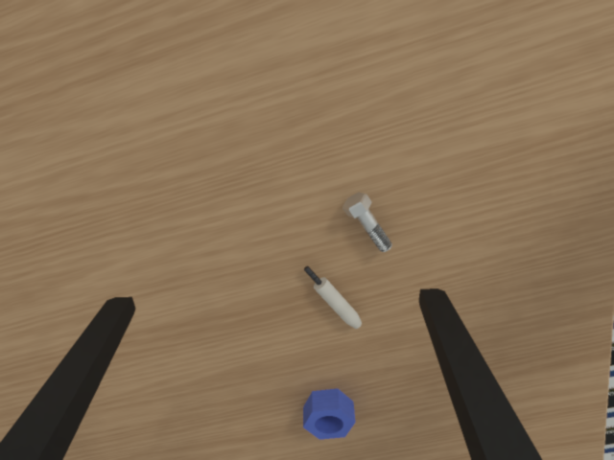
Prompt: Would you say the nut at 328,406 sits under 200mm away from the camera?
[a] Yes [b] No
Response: b

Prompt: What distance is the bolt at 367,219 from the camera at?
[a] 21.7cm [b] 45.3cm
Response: a

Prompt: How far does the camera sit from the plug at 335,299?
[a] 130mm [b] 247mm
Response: b

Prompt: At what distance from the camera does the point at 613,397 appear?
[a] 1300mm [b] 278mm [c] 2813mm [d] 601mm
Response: a

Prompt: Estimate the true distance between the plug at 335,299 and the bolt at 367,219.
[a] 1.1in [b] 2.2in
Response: b

